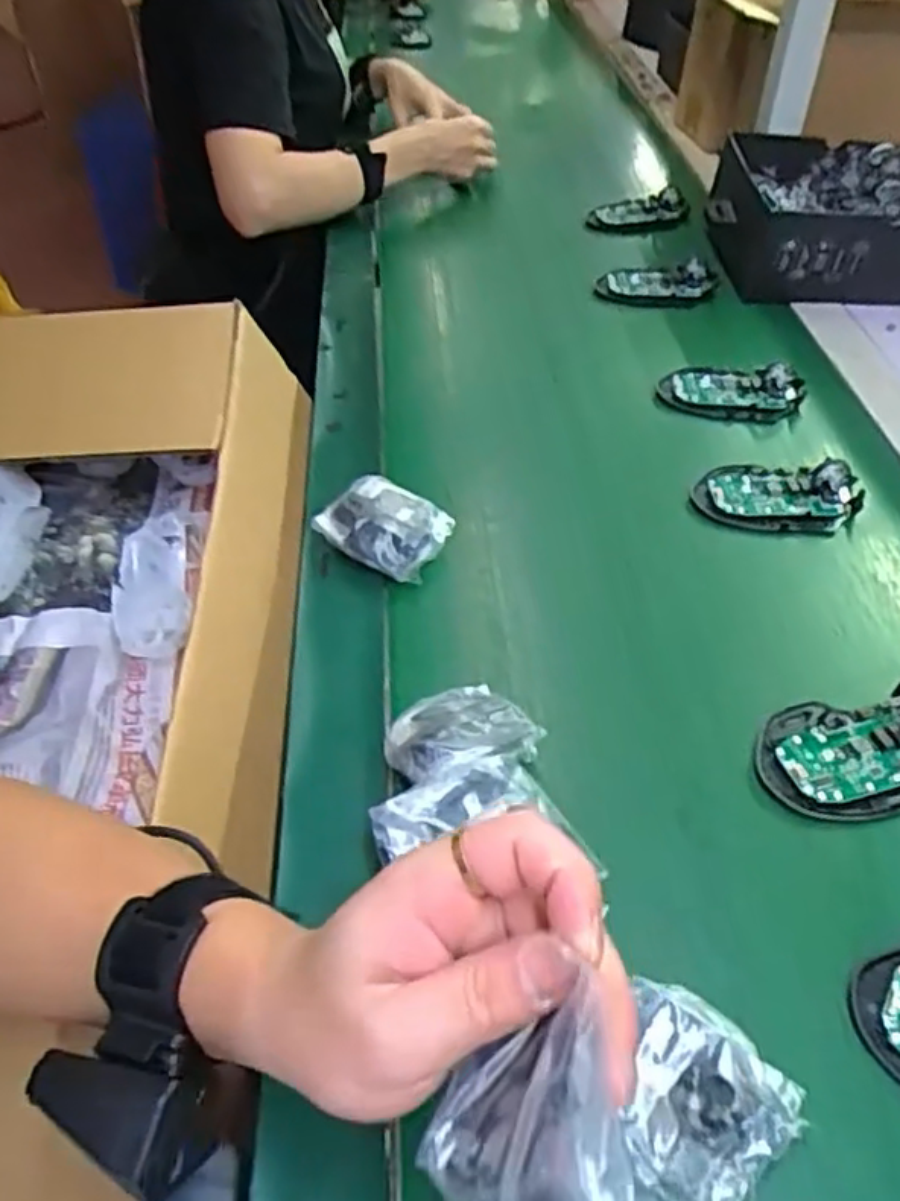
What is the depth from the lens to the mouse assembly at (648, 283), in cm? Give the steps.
Edges: (595, 295), (718, 277)
Actual span across the line of sight ≈ 12.3 cm
Span in the image = √((718 - 595)² + (295 - 277)²) = 124 px
Focal length ≈ 900 px
Distance from the camera = focal length × actual span / span in the image = 900 × 12.3 / 124 = 89.3 cm
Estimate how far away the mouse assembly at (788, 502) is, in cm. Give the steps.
Edges: (689, 496), (865, 496)
Actual span across the line of sight ≈ 12.5 cm
Span in the image = 865 - 689 = 176 px
Distance from the camera = focal length × actual span / span in the image = 900 × 12.5 / 176 = 63.9 cm
